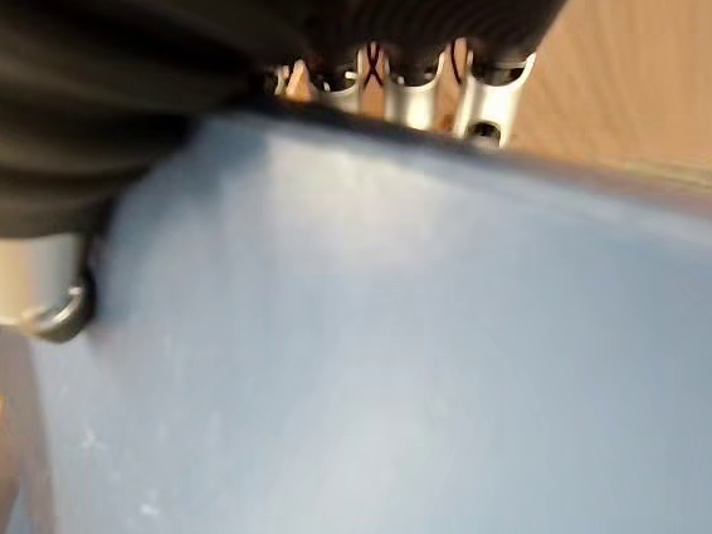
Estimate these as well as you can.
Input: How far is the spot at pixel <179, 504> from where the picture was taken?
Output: 11.0 centimeters
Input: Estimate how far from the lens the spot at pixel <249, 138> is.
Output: 7.0 centimeters
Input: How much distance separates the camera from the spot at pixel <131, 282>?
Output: 9.2 centimeters
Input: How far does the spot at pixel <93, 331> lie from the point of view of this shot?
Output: 10.8 centimeters
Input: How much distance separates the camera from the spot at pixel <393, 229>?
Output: 6.1 centimeters
